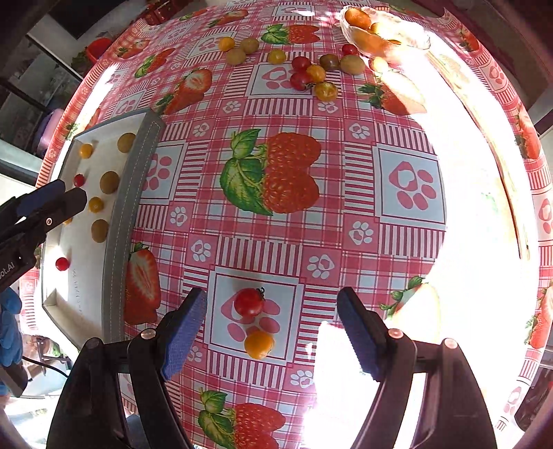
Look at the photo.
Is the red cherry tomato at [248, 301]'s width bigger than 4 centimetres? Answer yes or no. no
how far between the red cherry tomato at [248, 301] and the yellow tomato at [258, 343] 3.2 centimetres
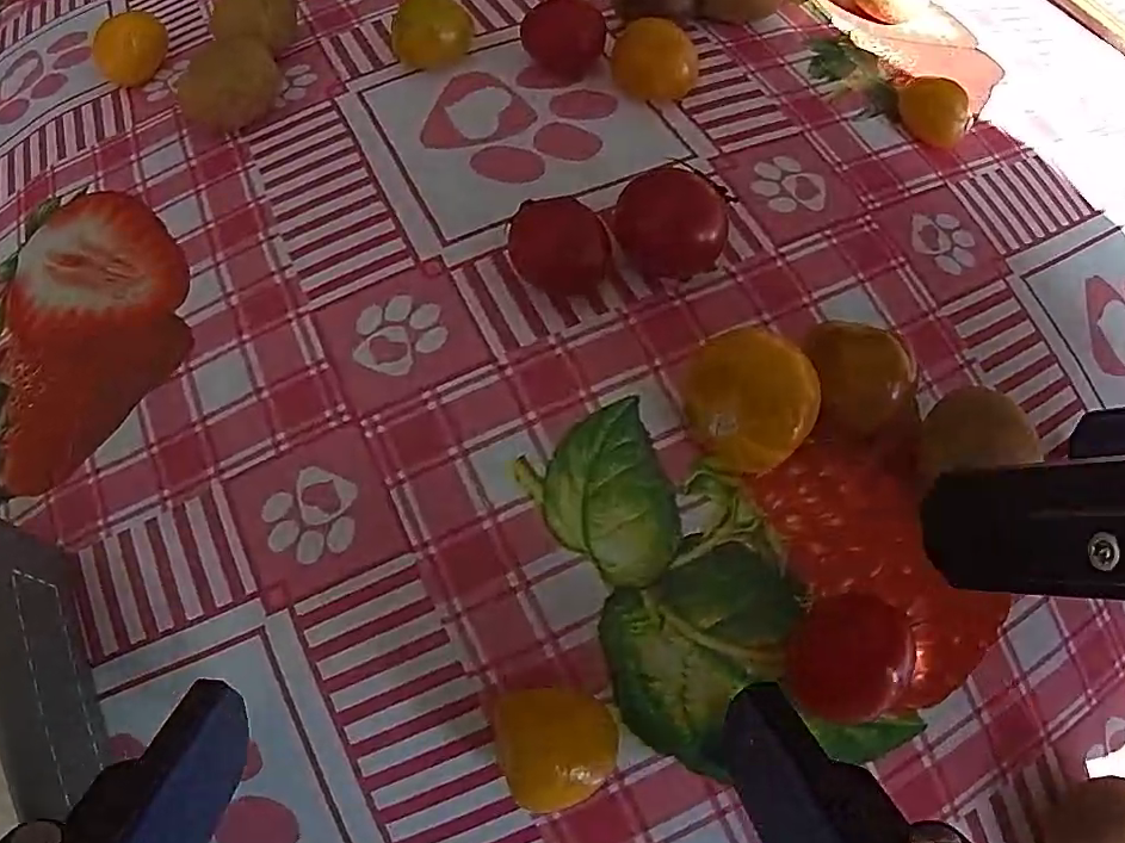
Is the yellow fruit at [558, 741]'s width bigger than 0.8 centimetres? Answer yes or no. yes
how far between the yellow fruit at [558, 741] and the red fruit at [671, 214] 9.7 centimetres
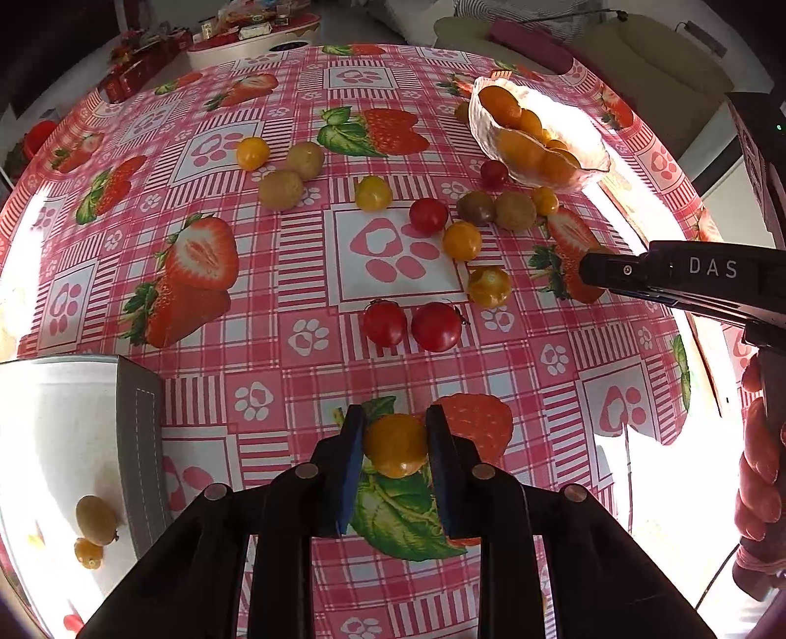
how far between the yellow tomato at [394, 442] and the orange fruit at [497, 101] 23.4 centimetres
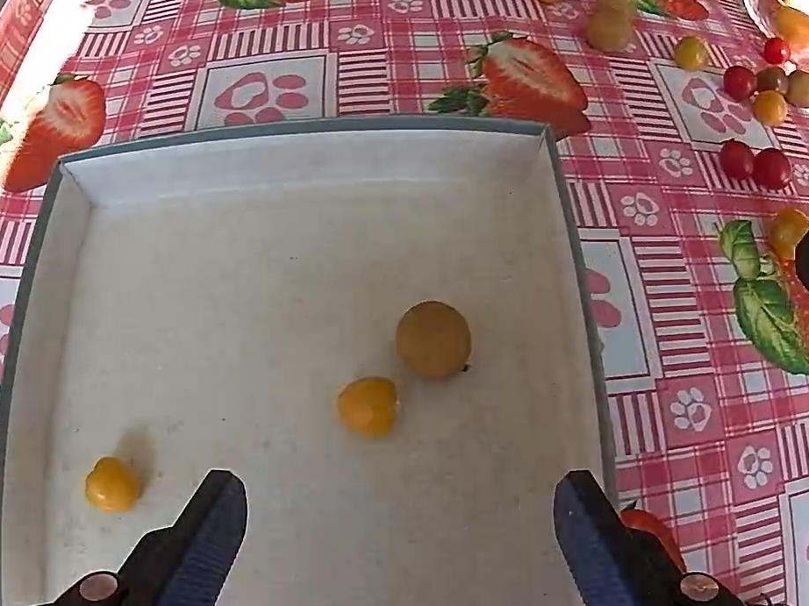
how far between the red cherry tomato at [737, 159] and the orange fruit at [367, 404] 21.8 centimetres
